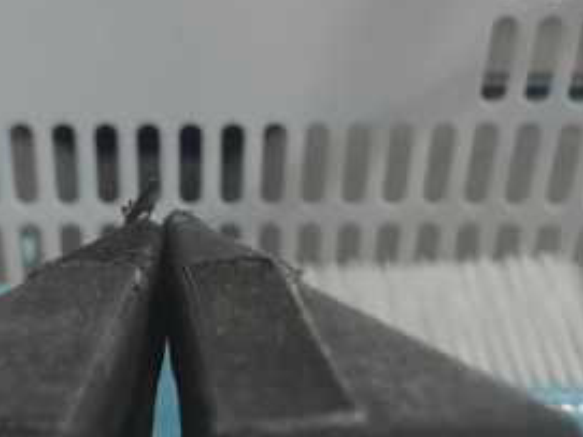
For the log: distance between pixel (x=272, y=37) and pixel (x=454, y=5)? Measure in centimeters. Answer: My estimate is 6cm.
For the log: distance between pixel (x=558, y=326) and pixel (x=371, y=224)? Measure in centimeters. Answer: My estimate is 8cm.
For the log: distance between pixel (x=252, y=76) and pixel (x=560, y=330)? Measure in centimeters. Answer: My estimate is 14cm.
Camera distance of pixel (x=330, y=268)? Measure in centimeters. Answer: Depth: 53cm.
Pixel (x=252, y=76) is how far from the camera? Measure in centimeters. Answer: About 49cm.
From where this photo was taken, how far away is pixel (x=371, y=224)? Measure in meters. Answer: The depth is 0.53m.
